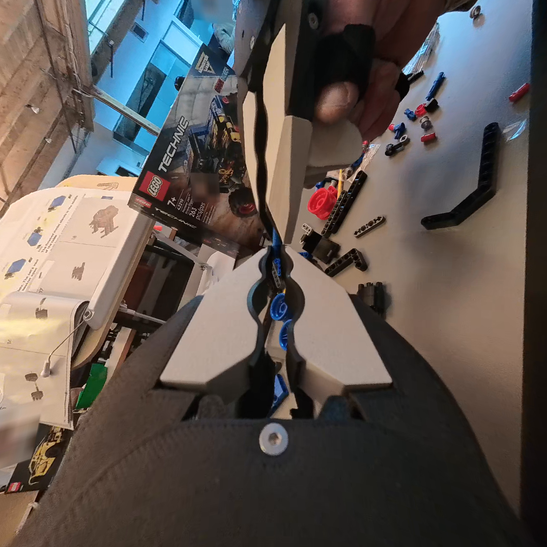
> How far into the scene is the surface at 434,11, counting from the camera? Reply in plain English.
Depth: 141 millimeters.
> Estimate depth: the instruction booklet at 70,236. Reply in plain English.
It's 404 millimeters away.
> distance from camera to the surface at 7,489? Reply in plain English.
Close to 1263 millimeters.
> I want to know how far the small blue pin at 274,240 is from the camera. Reply in plain English.
Roughly 144 millimeters from the viewpoint.
